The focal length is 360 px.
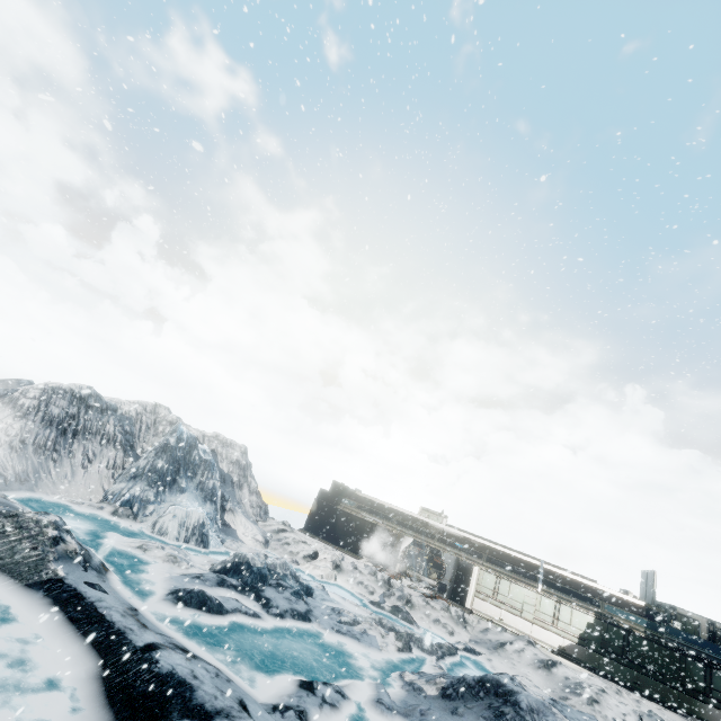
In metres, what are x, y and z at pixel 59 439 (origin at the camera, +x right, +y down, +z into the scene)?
(-16.09, 4.24, 19.25)

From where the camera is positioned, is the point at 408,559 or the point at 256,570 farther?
the point at 408,559

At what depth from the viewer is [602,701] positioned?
16.8 metres

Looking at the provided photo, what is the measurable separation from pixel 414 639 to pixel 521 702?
678 cm

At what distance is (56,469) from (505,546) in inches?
1270

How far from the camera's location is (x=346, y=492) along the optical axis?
33.9 metres

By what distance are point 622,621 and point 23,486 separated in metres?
33.0

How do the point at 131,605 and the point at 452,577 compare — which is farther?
the point at 452,577

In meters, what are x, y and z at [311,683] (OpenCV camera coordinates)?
(-1.30, 8.55, 9.55)

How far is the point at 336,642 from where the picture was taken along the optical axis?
13.5 m

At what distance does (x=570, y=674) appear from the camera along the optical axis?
1855 cm

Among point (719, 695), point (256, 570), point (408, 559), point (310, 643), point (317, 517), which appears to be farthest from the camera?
point (408, 559)

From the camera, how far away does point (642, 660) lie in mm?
20406

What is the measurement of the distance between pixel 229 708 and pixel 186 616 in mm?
4908

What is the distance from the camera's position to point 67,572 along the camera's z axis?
997cm

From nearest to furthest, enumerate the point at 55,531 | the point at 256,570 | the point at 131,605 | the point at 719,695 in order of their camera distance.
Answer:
the point at 131,605 → the point at 55,531 → the point at 256,570 → the point at 719,695

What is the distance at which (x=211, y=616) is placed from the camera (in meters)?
11.4

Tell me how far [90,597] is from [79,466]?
520 inches

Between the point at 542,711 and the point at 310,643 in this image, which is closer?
the point at 542,711

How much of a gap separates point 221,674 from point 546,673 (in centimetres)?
1831

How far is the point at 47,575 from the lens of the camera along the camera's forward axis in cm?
956

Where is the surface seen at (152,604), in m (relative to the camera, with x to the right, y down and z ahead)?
(-6.26, 7.35, 10.86)

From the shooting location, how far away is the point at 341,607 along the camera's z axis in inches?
695
